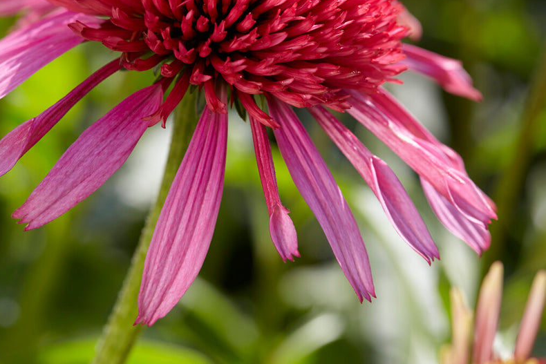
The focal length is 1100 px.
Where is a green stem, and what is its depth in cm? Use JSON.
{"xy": [130, 289], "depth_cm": 14.4}
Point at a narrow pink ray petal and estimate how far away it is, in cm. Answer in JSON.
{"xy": [185, 220], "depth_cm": 13.5}
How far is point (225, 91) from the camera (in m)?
0.14
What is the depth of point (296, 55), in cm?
14.1
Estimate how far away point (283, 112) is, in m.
0.15
